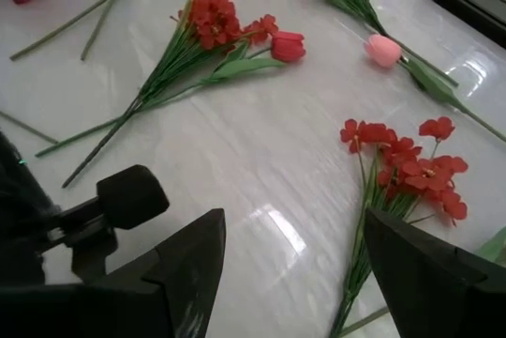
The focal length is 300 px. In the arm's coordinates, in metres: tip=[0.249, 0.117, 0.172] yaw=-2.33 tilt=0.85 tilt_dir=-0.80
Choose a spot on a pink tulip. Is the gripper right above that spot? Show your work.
Pink tulip: pixel (382, 50)
Going straight down, the gripper lands at: (270, 288)
Gap right in the image ≈ 0.144 m
Gap up in the image ≈ 0.284 m
Image right, in the arm's axes = (cos(yaw), sin(yaw)) = (cos(-2.33), sin(-2.33)) = (-0.688, -0.725)
Image up, in the arm's axes = (-sin(yaw), cos(yaw)) = (0.725, -0.688)
Move = gap right × image right + gap up × image up = 0.144 × (-0.688, -0.725) + 0.284 × (0.725, -0.688) = (0.107, -0.300) m
New position = tip + move = (0.249, 0.117) + (0.107, -0.300) = (0.356, -0.183) m
Distance to move = √(0.107² + (-0.300)²) = 0.319 m
Lined up (within 0.02 m)? 0.319 ≥ 0.02, so no
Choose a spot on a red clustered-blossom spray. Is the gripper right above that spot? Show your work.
Red clustered-blossom spray: pixel (411, 164)
Going straight down, the gripper lands at: (270, 288)
Gap right in the image ≈ 0.136 m
Gap up in the image ≈ 0.110 m
Image right, in the arm's axes = (cos(yaw), sin(yaw)) = (cos(-2.33), sin(-2.33)) = (-0.688, -0.725)
Image up, in the arm's axes = (-sin(yaw), cos(yaw)) = (0.725, -0.688)
Move = gap right × image right + gap up × image up = 0.136 × (-0.688, -0.725) + 0.110 × (0.725, -0.688) = (-0.014, -0.174) m
New position = tip + move = (0.249, 0.117) + (-0.014, -0.174) = (0.235, -0.057) m
Distance to move = √((-0.014)² + (-0.174)²) = 0.175 m
Lined up (within 0.02 m)? 0.175 ≥ 0.02, so no
